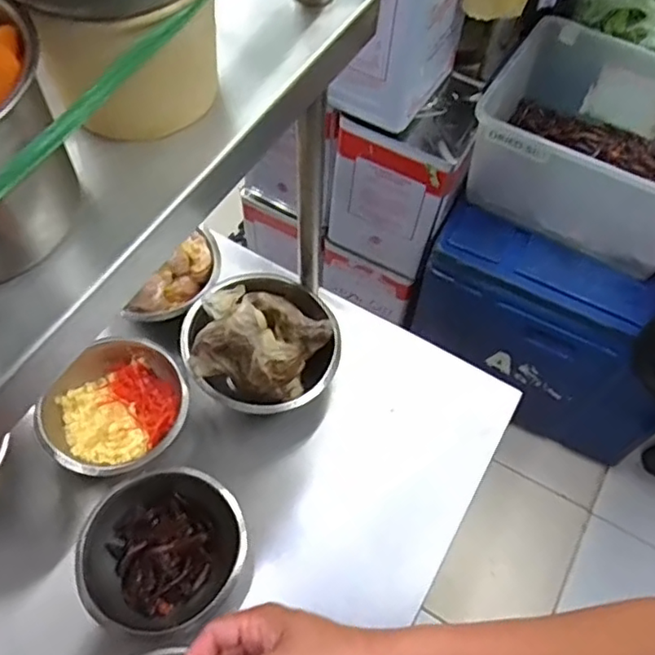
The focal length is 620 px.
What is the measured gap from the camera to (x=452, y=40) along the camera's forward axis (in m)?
1.098

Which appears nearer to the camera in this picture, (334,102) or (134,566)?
(134,566)

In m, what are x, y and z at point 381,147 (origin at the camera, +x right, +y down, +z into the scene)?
(0.100, -0.330, 1.134)

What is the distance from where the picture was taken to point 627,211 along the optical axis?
107.0cm

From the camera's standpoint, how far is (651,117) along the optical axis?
1.243 metres

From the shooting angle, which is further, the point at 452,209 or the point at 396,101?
the point at 452,209

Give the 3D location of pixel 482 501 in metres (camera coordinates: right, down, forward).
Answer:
(0.395, 0.442, 1.569)

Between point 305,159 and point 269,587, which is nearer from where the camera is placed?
point 305,159

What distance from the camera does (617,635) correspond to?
0.384 meters

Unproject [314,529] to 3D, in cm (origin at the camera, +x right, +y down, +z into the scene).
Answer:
(-1.4, 21.9, 67.0)

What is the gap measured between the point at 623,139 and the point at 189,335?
3.438 feet

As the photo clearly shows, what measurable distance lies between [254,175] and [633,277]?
34.53 inches

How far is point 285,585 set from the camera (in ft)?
2.123

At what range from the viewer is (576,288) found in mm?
1201

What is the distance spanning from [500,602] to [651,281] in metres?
0.809

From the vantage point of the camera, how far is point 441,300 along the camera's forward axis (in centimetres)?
137.2

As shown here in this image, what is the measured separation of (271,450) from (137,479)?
153mm

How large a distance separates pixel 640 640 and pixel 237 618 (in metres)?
0.277

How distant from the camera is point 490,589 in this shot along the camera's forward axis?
57.40 inches

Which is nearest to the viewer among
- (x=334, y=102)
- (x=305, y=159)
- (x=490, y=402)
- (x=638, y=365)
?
(x=305, y=159)

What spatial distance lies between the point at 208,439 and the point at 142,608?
0.607ft

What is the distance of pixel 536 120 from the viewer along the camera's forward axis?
1291 millimetres

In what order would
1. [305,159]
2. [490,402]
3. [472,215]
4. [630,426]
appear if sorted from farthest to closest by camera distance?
[630,426] → [472,215] → [490,402] → [305,159]
